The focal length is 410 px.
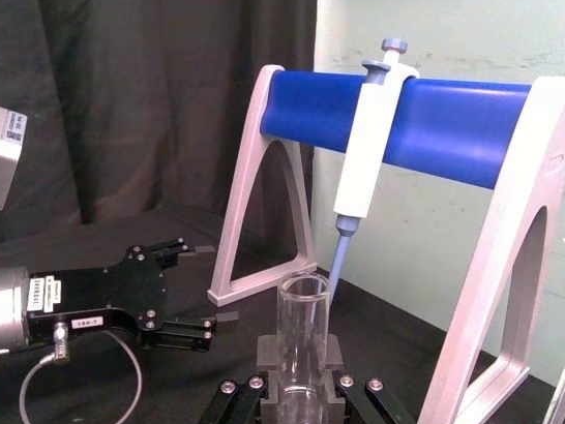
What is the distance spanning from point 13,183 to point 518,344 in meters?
0.689

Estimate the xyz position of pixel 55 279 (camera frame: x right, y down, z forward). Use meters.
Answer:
(-0.170, 0.051, 0.296)

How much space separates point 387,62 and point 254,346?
30.7cm

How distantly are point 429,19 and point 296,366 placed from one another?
70.3cm

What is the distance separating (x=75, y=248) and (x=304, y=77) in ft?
1.461

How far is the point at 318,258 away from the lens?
3.435 ft

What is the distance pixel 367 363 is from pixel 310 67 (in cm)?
60.8

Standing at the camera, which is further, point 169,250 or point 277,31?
point 277,31

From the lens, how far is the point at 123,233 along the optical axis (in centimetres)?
67.2

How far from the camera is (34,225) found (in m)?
0.645

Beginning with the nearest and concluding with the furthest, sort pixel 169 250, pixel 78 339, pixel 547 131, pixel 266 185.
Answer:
pixel 547 131 → pixel 169 250 → pixel 78 339 → pixel 266 185

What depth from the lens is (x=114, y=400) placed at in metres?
0.349

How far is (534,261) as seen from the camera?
318 mm

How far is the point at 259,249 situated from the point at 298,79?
0.303m

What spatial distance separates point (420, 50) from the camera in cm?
71.1

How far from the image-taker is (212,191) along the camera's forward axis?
32.79 inches

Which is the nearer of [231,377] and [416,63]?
[231,377]

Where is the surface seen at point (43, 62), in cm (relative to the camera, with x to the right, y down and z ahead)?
(-34.8, -21.8, 58.0)

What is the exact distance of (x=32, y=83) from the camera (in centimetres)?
57.7

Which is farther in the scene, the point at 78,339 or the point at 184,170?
the point at 184,170

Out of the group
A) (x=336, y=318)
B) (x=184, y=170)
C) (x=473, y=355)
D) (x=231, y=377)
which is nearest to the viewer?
(x=473, y=355)

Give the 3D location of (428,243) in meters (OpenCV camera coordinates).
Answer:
(0.284, 0.062, 0.802)

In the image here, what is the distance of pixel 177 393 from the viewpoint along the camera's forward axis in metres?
0.365
